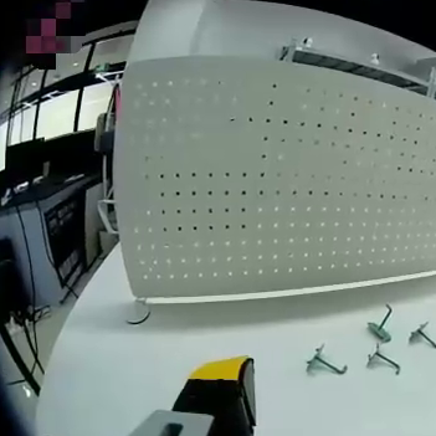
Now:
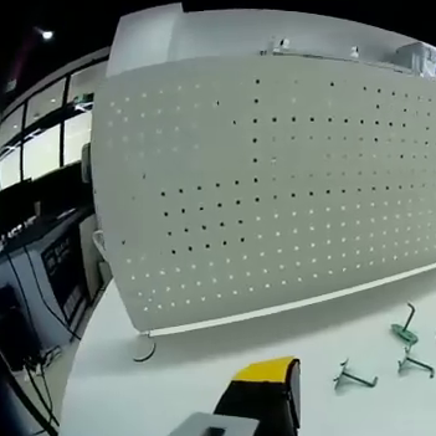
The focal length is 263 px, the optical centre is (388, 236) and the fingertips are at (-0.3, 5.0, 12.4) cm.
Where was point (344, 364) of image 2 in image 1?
[318, 350]
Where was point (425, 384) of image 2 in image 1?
[391, 379]
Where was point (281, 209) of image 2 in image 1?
[282, 203]
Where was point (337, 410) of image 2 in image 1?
[307, 391]
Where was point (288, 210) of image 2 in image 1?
[288, 205]
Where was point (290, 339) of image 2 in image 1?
[273, 324]
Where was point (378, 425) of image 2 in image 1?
[341, 408]
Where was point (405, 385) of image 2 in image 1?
[372, 377]
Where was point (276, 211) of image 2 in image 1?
[277, 205]
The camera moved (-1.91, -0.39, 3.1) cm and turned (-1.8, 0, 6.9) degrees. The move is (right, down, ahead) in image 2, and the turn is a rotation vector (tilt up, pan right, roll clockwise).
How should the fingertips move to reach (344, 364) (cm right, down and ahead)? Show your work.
Match in image 1: (318, 350)
Lens distortion: noticeable, but triangulation still works here
With the camera's turn undone = (318, 350) rotated by (1.8, 0, -6.9) degrees = (332, 348)
Parallax in y = 348 - 364 = -16 px
Pixels from centre = 348 - 236 = 112 px
Depth = (focal length × move down - pixels from centre × move ahead) / parallax = (263 × (-0.39) - 112 × 3.1) / (-16) = (-102.57 - 347.2) / (-16) = -449.77 / (-16) = 28.1 cm
Right of the camera ≈ -5.3 cm
Down from the camera ≈ 15.1 cm
Offset = (right, down, depth) - fingertips = (-5.3, 15.1, 28.1) - (-0.3, 5.0, 12.4) = (-5.0, 10.1, 15.7) cm
Would the fingertips close on that exact spot? no
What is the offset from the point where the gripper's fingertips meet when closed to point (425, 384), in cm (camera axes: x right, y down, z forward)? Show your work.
Match in image 1: (391, 379)
Lens distortion: too large to triangulate
Depth by eye ≈ 26.8 cm
Right of the camera ≈ 4.2 cm
Down from the camera ≈ 17.2 cm
Offset = (right, down, depth) - fingertips = (4.2, 17.2, 26.8) - (-0.3, 5.0, 12.4) = (4.5, 12.2, 14.4) cm
Would the fingertips close on that exact spot? no
